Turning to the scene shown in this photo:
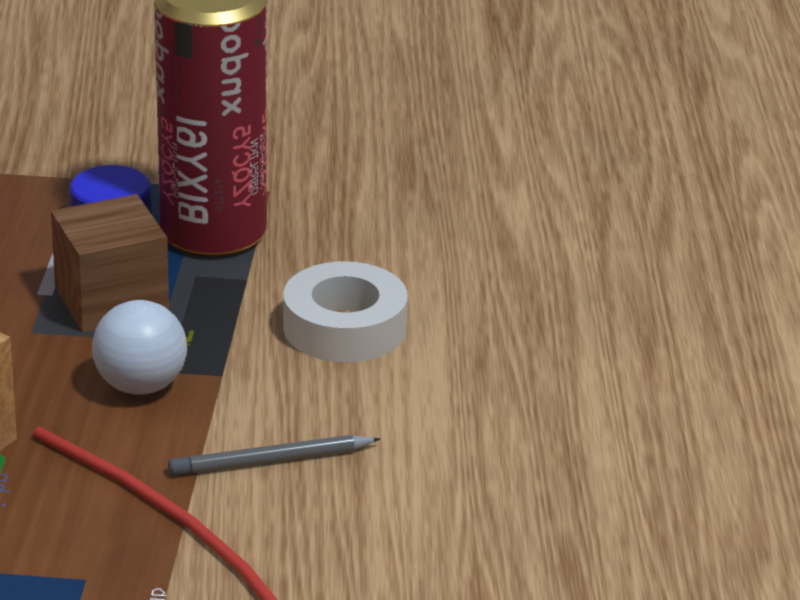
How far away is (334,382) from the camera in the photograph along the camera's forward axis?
4.058 ft

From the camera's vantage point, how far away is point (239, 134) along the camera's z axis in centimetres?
128.9

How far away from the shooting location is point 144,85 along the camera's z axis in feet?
4.843

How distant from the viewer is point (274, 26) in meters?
1.540

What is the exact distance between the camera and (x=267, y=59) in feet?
4.940

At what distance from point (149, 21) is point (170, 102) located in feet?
0.882

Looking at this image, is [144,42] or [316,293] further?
[144,42]

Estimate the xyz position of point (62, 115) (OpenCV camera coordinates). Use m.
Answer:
(-0.182, -0.099, 1.445)

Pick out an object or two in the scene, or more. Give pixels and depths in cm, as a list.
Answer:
- pen (267, 454): 117.7 cm

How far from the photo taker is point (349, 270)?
1.283m

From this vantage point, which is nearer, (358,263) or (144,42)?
(358,263)

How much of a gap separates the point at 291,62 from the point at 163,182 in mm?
211

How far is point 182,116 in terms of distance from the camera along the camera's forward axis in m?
1.282

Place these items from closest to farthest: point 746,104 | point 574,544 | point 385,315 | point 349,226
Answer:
point 574,544, point 385,315, point 349,226, point 746,104

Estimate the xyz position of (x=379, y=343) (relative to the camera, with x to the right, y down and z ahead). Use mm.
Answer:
(-10, 20, 1252)

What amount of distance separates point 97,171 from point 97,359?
0.166 metres

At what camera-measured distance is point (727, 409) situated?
122.7cm

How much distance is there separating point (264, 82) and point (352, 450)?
0.205 metres
